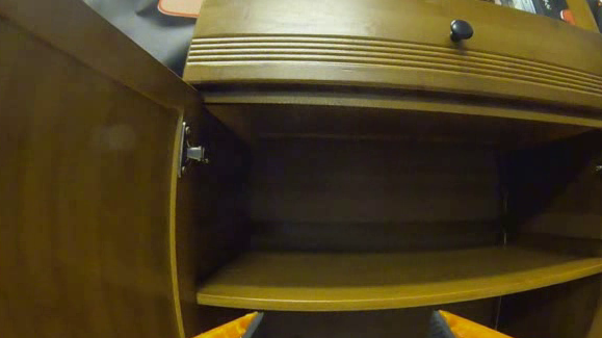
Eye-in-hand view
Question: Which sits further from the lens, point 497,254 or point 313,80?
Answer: Point 497,254.

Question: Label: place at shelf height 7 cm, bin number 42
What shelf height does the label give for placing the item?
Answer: The label gives a shelf height of 7 cm.

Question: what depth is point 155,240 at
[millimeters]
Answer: Roughly 238mm.

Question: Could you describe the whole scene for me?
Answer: A wooden cabinet stands open, with its left door swung out and a metal hinge visible on the inside. The shelf inside is empty, and above it is a grooved wooden panel with a small dark round knob. Two orange gripper tips with dark ends poke in at the bottom edge.

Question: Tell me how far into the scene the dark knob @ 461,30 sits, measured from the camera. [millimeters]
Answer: Roughly 279mm.

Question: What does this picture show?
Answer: It shows a close-up view into an open wooden cabinet with a bare shelf, seen from just behind a pair of orange gripper tips.

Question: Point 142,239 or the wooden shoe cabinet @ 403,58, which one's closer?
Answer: Point 142,239.

